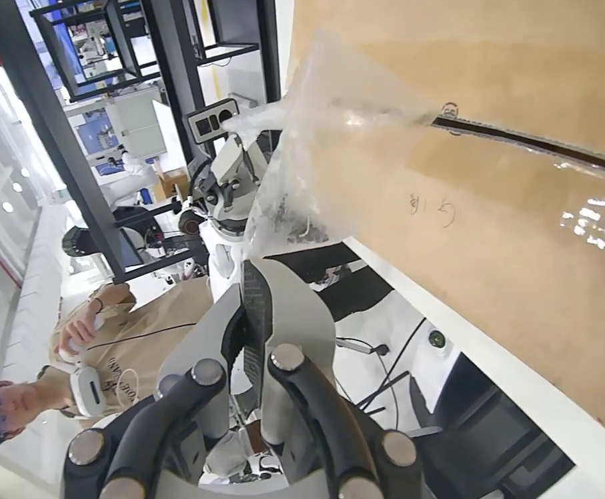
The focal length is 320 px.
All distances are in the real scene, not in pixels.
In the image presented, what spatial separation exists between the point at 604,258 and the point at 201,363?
0.16 m

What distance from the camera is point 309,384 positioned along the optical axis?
0.253ft

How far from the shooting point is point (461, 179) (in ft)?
0.61

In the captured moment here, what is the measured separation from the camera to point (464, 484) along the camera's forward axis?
86.3cm

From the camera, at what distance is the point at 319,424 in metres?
0.07

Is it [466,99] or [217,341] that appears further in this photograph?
[466,99]

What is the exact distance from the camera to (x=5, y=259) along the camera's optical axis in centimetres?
436.4

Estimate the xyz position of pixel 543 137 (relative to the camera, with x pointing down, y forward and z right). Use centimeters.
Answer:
(-4.4, 14.1, 9.7)

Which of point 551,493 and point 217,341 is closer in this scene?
point 217,341

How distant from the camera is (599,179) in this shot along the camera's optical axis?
130mm

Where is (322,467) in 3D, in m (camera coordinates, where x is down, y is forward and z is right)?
(0.047, 0.067, 0.004)

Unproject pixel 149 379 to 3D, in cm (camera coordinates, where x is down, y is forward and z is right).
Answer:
(38.0, 85.0, -43.7)

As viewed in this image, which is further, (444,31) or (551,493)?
(551,493)

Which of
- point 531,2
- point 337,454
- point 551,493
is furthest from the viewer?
point 551,493

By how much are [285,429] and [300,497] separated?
0.03 meters

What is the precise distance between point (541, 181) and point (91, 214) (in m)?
0.80

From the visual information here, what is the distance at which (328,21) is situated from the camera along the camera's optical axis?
0.759 feet

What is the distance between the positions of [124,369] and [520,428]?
3.420ft

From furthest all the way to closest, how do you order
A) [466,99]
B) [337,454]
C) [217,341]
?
[466,99] > [217,341] > [337,454]

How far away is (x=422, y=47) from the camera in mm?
177

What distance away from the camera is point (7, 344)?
3.71m

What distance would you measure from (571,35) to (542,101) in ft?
0.08

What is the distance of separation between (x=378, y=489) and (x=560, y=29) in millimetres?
159
